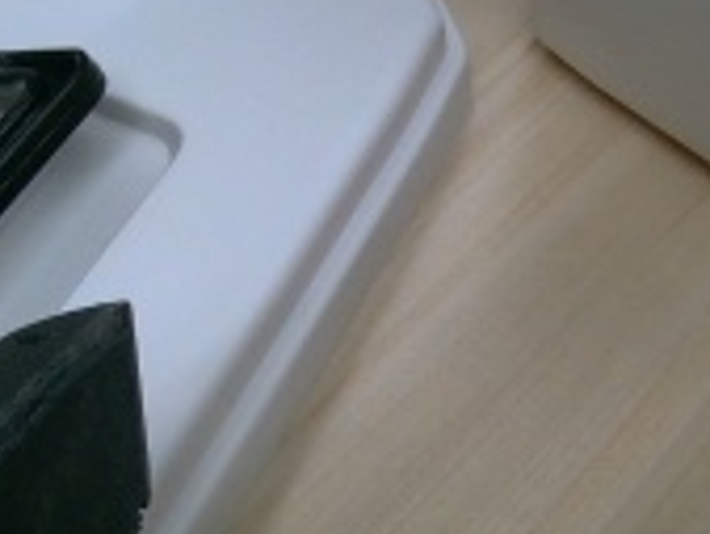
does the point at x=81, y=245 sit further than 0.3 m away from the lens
No.
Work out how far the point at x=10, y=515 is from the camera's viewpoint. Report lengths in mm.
73
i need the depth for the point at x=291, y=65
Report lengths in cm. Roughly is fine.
19
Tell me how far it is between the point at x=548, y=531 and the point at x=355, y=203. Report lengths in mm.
73
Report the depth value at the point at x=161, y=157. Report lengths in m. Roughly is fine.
0.19
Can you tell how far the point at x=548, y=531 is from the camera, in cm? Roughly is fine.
17
